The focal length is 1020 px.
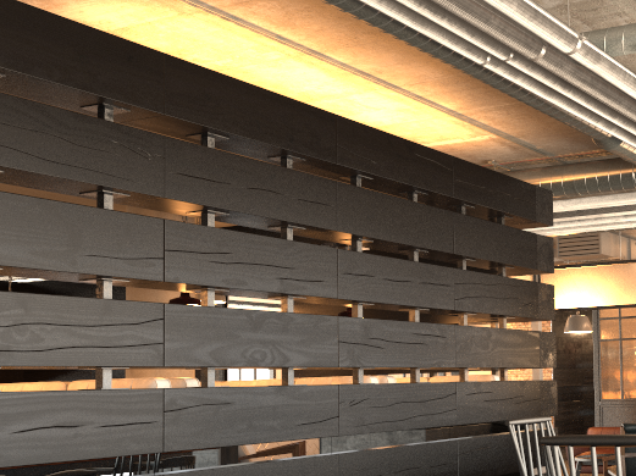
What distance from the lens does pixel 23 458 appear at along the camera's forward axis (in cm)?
444

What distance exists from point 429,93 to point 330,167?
1081mm

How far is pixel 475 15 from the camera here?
4345 mm

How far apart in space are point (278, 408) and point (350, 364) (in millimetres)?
630

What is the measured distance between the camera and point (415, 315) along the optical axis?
22.2ft

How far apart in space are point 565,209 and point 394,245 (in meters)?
2.88

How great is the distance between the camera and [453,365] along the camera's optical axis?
683cm

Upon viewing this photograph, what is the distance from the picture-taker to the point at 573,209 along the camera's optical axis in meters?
8.90

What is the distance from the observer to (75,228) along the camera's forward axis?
4.73 metres

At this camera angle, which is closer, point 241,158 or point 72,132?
point 72,132

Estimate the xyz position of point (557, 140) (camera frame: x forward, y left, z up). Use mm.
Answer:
(7995, -1842, 790)

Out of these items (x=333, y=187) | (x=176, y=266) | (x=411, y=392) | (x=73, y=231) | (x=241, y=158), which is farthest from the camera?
(x=411, y=392)

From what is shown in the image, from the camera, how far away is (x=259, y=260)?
553 centimetres

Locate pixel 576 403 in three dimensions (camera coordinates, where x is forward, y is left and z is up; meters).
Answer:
(18.78, -4.75, -3.12)

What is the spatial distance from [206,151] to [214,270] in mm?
572

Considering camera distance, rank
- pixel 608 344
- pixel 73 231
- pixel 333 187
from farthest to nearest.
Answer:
1. pixel 608 344
2. pixel 333 187
3. pixel 73 231

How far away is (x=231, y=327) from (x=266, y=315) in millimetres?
252

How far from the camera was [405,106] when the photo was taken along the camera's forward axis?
7228 millimetres

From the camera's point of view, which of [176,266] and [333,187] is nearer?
[176,266]

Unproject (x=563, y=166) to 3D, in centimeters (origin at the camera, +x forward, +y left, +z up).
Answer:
(839, -199, 62)

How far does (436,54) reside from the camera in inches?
201

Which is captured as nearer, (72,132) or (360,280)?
(72,132)

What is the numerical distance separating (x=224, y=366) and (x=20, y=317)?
1.07m
